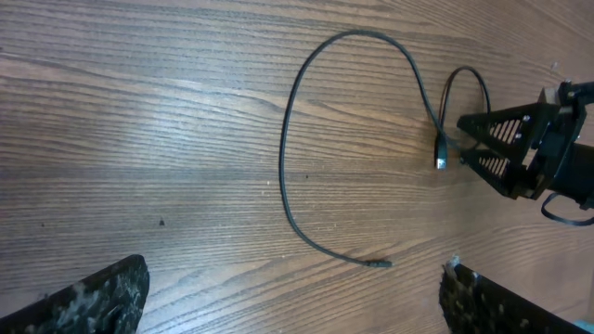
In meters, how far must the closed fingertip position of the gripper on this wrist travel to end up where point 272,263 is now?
0.222

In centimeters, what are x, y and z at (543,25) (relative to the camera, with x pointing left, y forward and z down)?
(-42.0, 51.0, -24.3)

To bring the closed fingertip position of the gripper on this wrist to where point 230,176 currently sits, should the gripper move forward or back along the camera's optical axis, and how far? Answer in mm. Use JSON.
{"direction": "forward", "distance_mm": 180}

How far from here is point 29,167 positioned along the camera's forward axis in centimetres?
20.5

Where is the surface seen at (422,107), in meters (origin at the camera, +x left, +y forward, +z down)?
(-0.161, 0.388, -0.078)

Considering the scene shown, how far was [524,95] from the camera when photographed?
1.660 feet

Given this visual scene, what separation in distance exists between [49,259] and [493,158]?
0.488m

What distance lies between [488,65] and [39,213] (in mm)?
557

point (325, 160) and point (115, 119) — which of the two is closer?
point (115, 119)

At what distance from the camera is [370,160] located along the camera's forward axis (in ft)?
1.164

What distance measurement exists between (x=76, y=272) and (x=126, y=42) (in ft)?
0.583

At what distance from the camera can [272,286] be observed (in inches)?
12.19

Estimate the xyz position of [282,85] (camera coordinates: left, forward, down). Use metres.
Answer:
(0.015, 0.290, -0.079)

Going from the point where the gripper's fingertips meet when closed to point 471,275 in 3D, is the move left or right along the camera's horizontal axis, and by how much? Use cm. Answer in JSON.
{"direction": "right", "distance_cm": 4.8}

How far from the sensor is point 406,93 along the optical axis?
0.371 metres

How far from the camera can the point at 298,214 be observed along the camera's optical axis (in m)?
0.315

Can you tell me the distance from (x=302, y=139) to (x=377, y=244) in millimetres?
171

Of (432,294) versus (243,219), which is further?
(432,294)

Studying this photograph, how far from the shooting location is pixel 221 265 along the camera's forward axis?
0.280 metres

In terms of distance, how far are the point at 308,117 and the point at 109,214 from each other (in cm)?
19.5

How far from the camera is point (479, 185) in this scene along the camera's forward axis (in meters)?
0.471

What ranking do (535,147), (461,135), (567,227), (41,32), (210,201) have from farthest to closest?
(567,227) > (461,135) > (535,147) > (210,201) > (41,32)

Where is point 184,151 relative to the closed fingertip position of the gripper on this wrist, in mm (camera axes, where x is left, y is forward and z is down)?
(95, 158, -47)

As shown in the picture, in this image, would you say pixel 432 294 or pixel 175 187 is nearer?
pixel 175 187

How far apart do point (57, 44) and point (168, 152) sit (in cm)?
10.2

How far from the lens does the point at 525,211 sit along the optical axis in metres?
0.552

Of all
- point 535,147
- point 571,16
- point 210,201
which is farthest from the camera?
point 571,16
